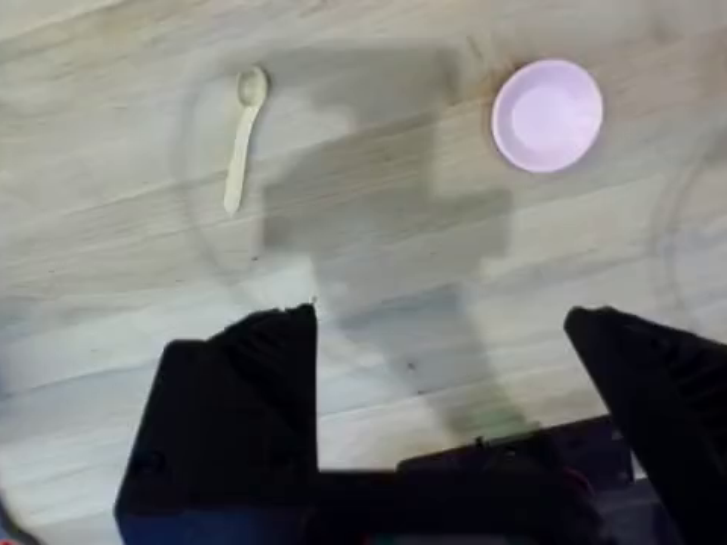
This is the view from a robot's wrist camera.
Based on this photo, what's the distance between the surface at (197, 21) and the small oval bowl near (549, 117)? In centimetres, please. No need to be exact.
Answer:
27
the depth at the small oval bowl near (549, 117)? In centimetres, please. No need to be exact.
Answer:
43
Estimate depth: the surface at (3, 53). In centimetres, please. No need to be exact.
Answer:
40
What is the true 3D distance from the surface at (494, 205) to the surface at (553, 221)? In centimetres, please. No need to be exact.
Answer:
5
